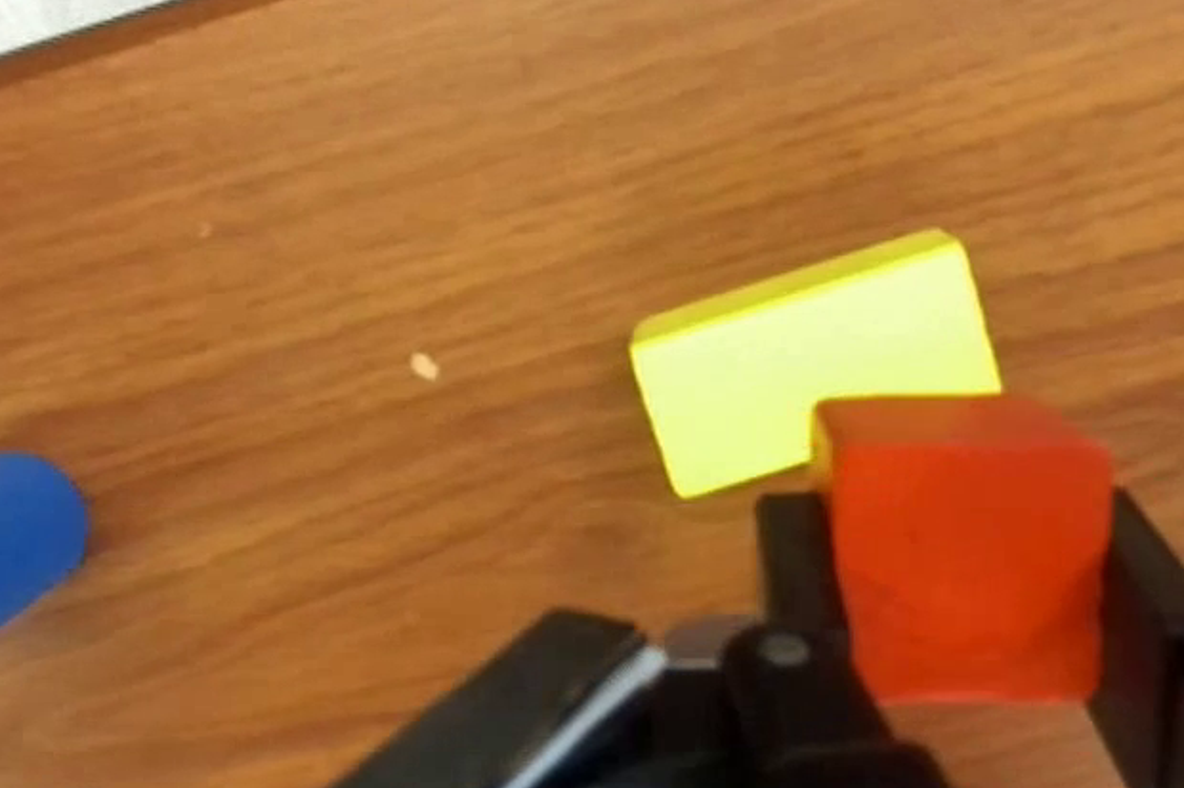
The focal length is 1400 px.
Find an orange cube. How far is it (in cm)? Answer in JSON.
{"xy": [967, 485], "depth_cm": 15.6}
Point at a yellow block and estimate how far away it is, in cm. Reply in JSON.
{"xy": [856, 329], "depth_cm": 23.9}
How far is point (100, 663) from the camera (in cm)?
28.4
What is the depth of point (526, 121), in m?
0.258
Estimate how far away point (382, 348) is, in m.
0.268
